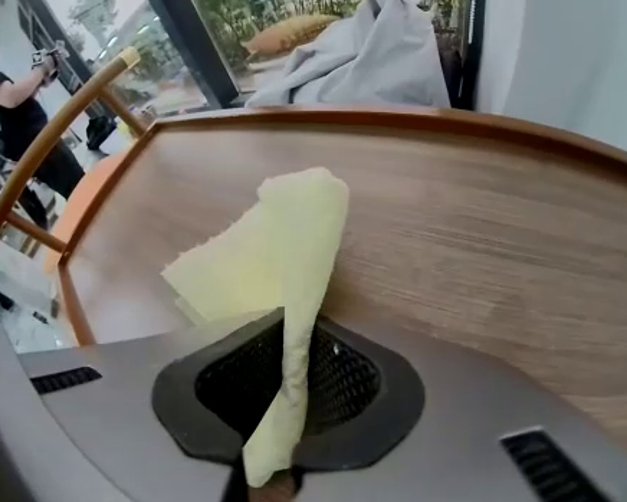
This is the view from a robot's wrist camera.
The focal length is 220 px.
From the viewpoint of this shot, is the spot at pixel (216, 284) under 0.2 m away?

yes

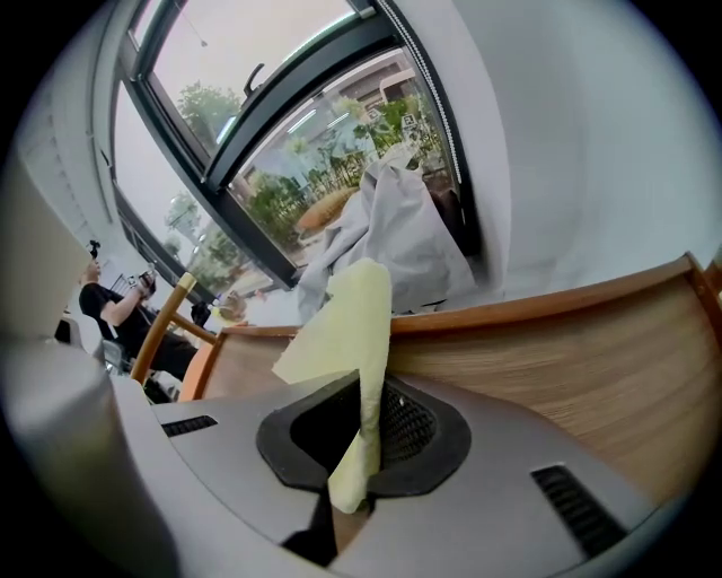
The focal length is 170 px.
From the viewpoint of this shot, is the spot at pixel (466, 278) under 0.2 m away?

no

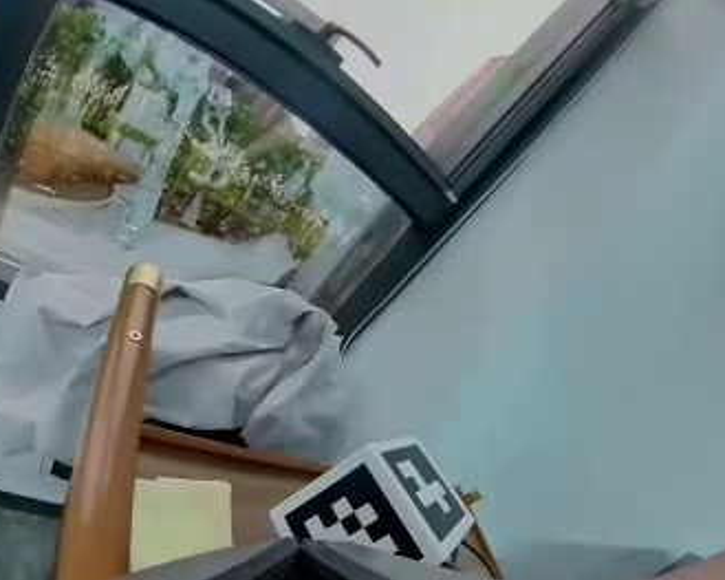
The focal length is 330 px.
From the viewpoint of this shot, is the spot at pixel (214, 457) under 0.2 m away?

no

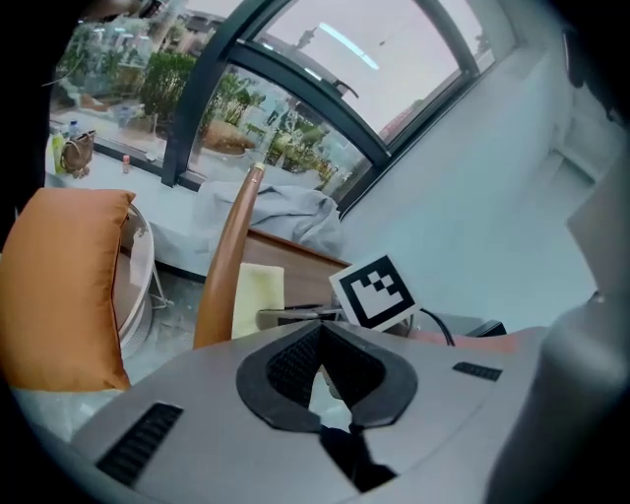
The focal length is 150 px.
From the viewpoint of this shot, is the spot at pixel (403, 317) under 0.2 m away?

yes

